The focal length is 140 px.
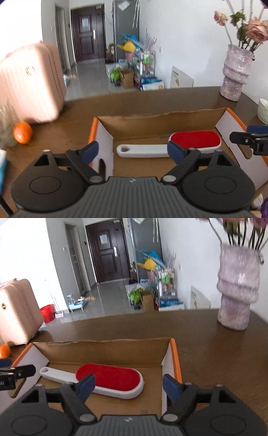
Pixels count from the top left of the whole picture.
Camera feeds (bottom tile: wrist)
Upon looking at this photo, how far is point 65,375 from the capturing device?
0.25 meters

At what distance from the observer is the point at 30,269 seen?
210.9 cm

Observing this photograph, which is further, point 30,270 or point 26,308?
point 30,270

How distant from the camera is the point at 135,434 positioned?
0.138 feet

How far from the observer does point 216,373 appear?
23.4cm

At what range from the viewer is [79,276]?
3.41m

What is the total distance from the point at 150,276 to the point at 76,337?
229.6cm

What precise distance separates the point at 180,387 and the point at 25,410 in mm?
98

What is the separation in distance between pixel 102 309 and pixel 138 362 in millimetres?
2512

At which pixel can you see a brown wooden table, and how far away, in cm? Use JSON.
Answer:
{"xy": [214, 342], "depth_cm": 31.1}

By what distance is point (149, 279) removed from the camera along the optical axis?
2471 mm

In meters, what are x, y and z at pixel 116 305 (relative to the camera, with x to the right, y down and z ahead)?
(-0.342, -0.412, 2.703)

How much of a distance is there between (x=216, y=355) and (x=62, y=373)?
33.4 centimetres

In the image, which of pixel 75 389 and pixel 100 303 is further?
pixel 100 303

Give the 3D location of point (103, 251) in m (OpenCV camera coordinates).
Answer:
(-0.953, -2.451, 4.029)

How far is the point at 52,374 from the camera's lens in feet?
0.83

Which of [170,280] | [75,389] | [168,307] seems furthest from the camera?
[170,280]

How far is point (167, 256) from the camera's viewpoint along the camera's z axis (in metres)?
2.09
